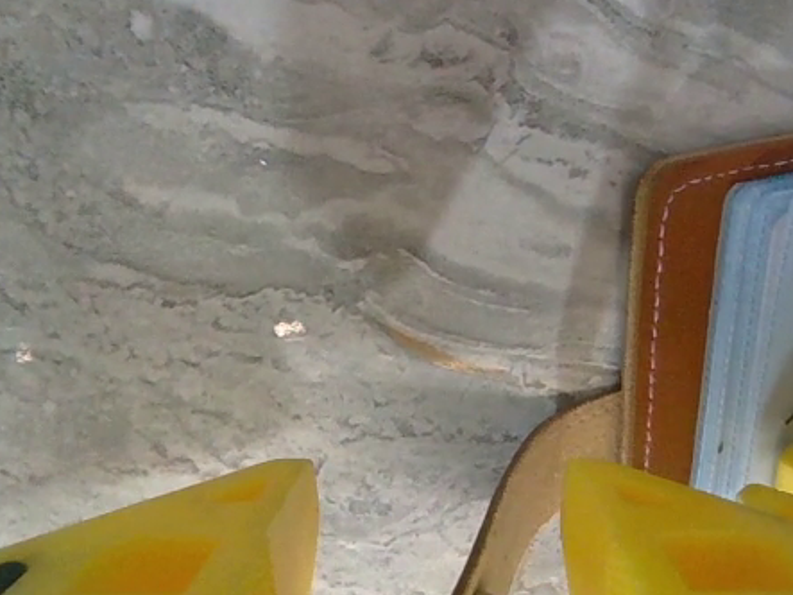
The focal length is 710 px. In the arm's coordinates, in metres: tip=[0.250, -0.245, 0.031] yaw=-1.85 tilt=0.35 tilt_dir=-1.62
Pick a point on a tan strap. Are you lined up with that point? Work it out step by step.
Tan strap: at (589, 429)
Going straight down, the gripper lands at: (399, 419)
Gap right in the picture ≈ 0.034 m
Gap up in the picture ≈ -0.010 m
Picture right, in the arm's axes = (cos(yaw), sin(yaw)) = (cos(-1.85), sin(-1.85)) = (-0.276, -0.961)
Picture up, in the arm's axes = (-sin(yaw), cos(yaw)) = (0.961, -0.276)
Move = gap right · picture right + gap up · picture up = 0.034 · (-0.276, -0.961) + (-0.010) · (0.961, -0.276) = (-0.019, -0.030) m
New position = tip + move = (0.250, -0.245) + (-0.019, -0.030) = (0.231, -0.275) m
Distance to move = √((-0.019)² + (-0.030)²) = 0.036 m
Lined up (within 0.02 m)? 0.036 ≥ 0.02, so no
